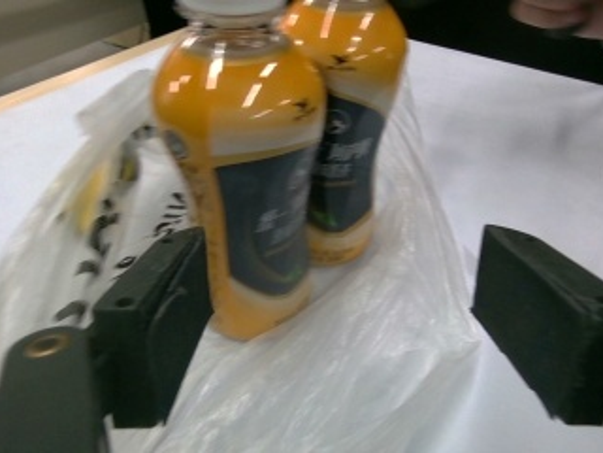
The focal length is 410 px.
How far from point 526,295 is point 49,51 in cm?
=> About 174.0 cm apart.
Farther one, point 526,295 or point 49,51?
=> Point 49,51 is further away.
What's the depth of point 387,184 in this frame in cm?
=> Estimated at 30.6 cm.
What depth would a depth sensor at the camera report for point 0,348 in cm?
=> Looks like 20.1 cm.
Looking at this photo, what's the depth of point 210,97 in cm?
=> That's 12.5 cm.
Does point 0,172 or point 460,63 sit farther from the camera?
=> Point 460,63 is more distant.
